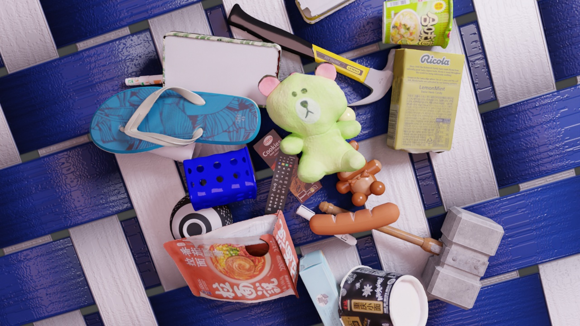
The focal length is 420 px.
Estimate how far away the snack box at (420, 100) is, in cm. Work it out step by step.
Endpoints: (428, 50), (417, 153)
True span ≈ 18.6 cm
Span in pixels = √((428 - 417)² + (153 - 50)²) = 104 px
Distance = focal length × true span / span in pixels = 420 × 18.6 / 104 = 75.1 cm
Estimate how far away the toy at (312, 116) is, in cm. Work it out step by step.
Endpoints: (295, 72), (331, 174)
True span ≈ 18.8 cm
Span in pixels = √((331 - 295)² + (174 - 72)²) = 108 px
Distance = focal length × true span / span in pixels = 420 × 18.8 / 108 = 73.1 cm
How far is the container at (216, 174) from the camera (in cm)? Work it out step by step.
Endpoints: (187, 186), (253, 172)
True span ≈ 12.2 cm
Span in pixels = √((253 - 187)² + (186 - 172)²) = 67 px
Distance = focal length × true span / span in pixels = 420 × 12.2 / 67 = 76.5 cm
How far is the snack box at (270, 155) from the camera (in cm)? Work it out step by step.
Endpoints: (262, 137), (312, 195)
True span ≈ 14.4 cm
Span in pixels = √((312 - 262)² + (195 - 137)²) = 77 px
Distance = focal length × true span / span in pixels = 420 × 14.4 / 77 = 78.5 cm
